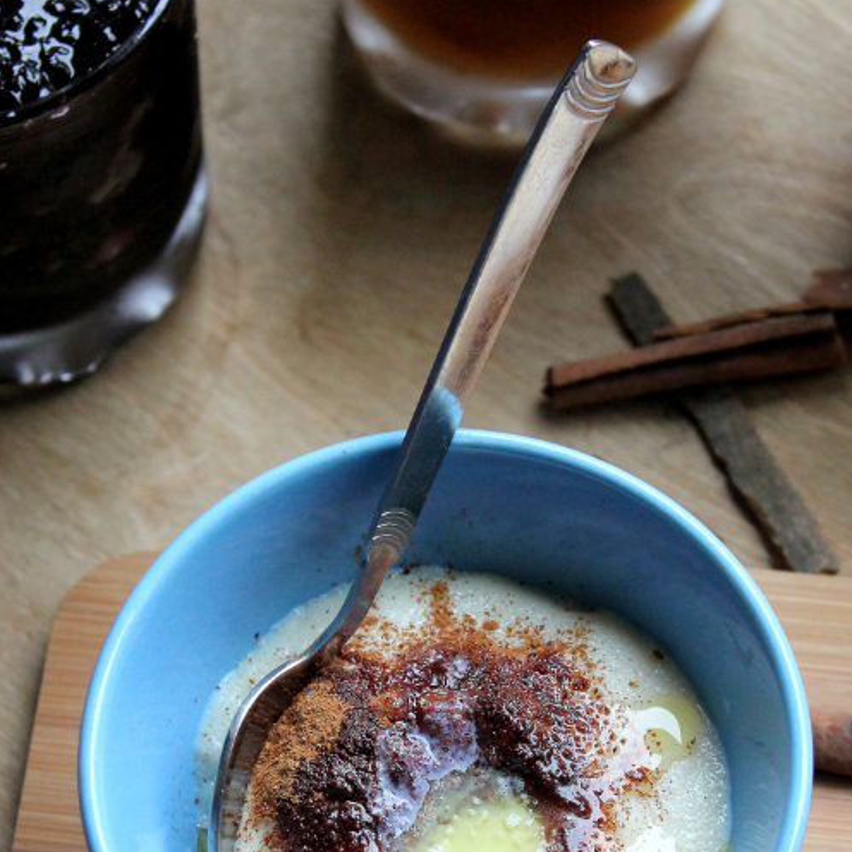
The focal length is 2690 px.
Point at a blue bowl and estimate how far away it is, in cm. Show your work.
Pixel: (457, 529)
Edges: (81, 766), (792, 663)
Span in the image = √((792 - 81)² + (766 - 663)²) = 718 px
True span ≈ 11.8 cm
Depth = focal length · true span / span in the image = 2690 · 11.8 / 718 = 44.2 cm
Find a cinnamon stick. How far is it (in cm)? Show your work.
Pixel: (699, 359)
Edges: (545, 390), (837, 335)
Span in the image = √((837 - 545)² + (390 - 335)²) = 297 px
True span ≈ 5.8 cm
Depth = focal length · true span / span in the image = 2690 · 5.8 / 297 = 52.5 cm
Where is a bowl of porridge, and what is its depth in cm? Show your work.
Pixel: (452, 777)
Edges: (86, 818), (808, 741)
Span in the image = √((808 - 86)² + (818 - 741)²) = 726 px
True span ≈ 11.9 cm
Depth = focal length · true span / span in the image = 2690 · 11.9 / 726 = 44.1 cm
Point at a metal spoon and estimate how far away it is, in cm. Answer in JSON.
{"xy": [428, 421], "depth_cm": 44.1}
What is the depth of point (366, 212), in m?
0.55
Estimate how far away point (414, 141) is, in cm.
55.7
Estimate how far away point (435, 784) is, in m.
0.44
